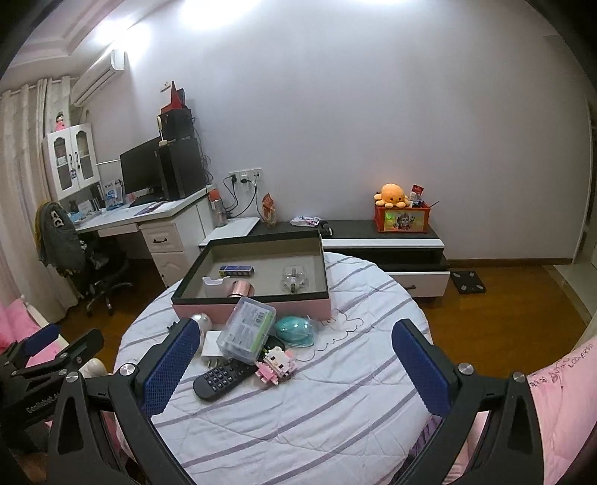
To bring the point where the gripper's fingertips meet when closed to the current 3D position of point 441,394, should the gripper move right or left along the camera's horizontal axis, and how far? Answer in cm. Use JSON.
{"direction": "right", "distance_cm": 5.0}

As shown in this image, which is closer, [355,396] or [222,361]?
[355,396]

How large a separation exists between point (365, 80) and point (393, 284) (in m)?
1.311

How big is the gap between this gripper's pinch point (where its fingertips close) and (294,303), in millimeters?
231

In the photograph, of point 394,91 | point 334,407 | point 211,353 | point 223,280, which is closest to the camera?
point 334,407

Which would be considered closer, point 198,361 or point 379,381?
point 379,381

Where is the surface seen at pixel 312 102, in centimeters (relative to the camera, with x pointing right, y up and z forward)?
(10.9, 93.9, 118.6)

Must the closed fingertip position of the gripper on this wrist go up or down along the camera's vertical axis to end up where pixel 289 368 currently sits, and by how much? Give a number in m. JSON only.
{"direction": "down", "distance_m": 0.113}

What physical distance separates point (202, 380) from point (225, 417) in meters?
0.066

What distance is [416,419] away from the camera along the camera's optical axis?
19.2 cm

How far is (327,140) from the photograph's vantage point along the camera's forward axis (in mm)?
1294

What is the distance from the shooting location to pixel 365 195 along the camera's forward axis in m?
1.427

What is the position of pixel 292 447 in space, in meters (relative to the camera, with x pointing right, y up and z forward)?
(-0.002, -0.216, 0.192)

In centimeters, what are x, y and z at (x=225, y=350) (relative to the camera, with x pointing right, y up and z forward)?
(-9.2, -12.6, 28.1)

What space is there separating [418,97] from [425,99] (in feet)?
0.176

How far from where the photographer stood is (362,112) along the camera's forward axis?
3.815 ft

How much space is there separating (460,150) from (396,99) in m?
0.558

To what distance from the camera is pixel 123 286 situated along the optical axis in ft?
5.923

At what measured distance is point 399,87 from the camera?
1026 mm

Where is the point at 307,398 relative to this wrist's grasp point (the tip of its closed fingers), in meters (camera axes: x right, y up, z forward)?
(0.016, -0.144, 0.121)

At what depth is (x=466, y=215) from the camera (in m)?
1.332

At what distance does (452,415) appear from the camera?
0.041m

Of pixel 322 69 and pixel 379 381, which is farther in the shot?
pixel 322 69

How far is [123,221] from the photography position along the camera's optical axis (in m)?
1.188

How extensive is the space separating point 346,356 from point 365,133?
52.88 inches

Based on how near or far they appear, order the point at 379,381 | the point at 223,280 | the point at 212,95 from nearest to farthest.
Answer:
the point at 379,381, the point at 223,280, the point at 212,95

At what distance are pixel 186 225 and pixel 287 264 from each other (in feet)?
3.209
